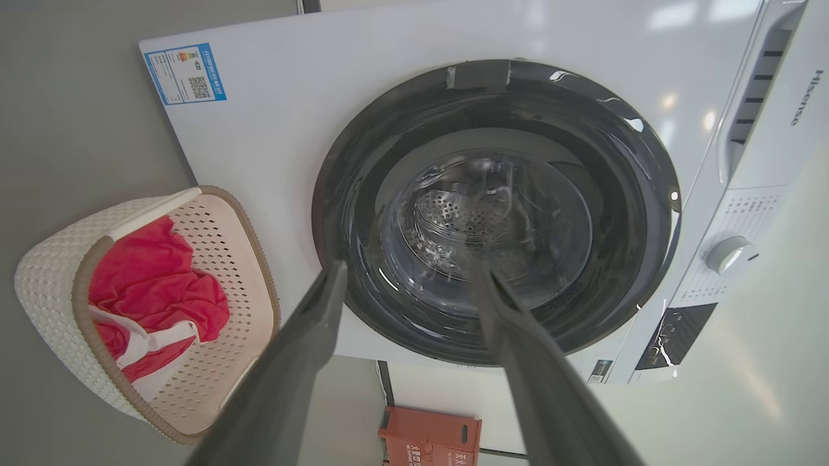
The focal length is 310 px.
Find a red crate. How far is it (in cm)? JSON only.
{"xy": [431, 437], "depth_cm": 135.8}
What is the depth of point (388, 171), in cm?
41.9
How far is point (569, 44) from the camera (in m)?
0.309
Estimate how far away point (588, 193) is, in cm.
38.2
